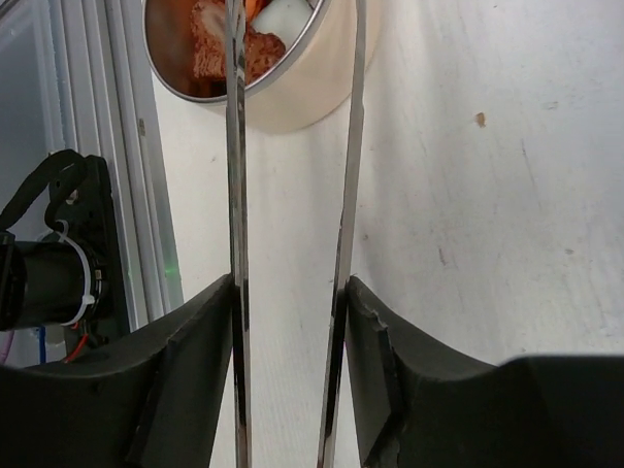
How far is the spot at pixel (471, 169) from where the picture was taken? Report lengths in mm.
Answer: 193 millimetres
How far off is the spot at pixel (465, 299) from whoever took this picture? Report lengths in mm.
Answer: 191 millimetres
Let me know the depth of the spot at pixel (428, 229). Report lengths in mm.
Answer: 201 millimetres
Camera distance of the spot at pixel (165, 334)? Report lengths in mm.
Answer: 88 millimetres
